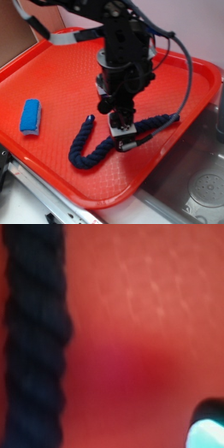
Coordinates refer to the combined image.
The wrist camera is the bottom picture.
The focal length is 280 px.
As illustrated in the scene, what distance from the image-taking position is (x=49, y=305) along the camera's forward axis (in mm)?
81

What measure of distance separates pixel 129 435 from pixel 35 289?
0.06m

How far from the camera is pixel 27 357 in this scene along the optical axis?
0.276 ft

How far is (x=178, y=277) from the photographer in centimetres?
9.1

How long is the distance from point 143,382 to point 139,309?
24mm

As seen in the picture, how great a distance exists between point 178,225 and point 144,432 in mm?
69

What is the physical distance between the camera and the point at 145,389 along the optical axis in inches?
3.76

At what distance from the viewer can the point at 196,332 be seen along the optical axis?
9.6cm

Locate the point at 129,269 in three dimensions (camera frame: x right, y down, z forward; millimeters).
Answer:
(6, -21, 88)

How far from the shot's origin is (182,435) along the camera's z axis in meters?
0.10

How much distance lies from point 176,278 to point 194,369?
1.24 inches

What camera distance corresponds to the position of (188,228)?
0.09 metres

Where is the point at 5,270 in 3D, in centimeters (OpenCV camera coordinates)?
(-3.2, -2.0, 8.1)

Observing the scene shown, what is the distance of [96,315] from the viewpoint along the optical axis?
88 millimetres

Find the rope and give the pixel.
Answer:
(31,290)
